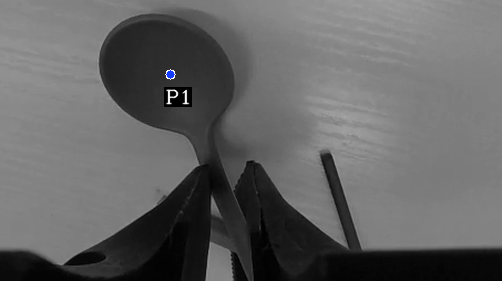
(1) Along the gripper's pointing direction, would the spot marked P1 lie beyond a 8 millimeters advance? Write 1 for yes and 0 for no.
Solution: 1
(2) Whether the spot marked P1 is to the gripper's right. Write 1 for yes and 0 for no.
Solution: 0
